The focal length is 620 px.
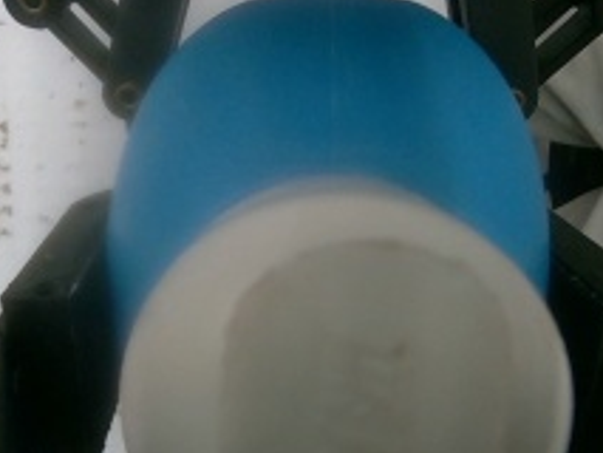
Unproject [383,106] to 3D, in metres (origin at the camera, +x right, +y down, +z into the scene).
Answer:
(0.009, -0.013, 0.067)

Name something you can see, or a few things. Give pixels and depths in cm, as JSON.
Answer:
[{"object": "white cap", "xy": [349, 369], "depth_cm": 6.2}]

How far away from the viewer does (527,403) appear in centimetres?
6.4

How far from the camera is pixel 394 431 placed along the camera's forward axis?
0.06 meters

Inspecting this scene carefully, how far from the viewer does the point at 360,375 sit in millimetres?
62

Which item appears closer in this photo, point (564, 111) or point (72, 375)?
point (72, 375)

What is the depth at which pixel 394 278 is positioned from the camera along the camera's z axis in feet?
0.20

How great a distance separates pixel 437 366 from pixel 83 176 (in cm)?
27.9

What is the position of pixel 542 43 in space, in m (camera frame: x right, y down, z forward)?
(0.043, -0.033, 0.115)

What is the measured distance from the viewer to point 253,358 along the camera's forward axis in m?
0.06

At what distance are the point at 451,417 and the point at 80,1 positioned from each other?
0.09 metres

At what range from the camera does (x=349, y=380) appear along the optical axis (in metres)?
0.06

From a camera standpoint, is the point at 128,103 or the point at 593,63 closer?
the point at 128,103

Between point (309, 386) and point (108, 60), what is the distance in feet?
0.24

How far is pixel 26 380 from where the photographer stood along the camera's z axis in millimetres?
74

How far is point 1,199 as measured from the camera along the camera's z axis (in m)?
0.31

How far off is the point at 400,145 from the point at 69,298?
4.2 centimetres
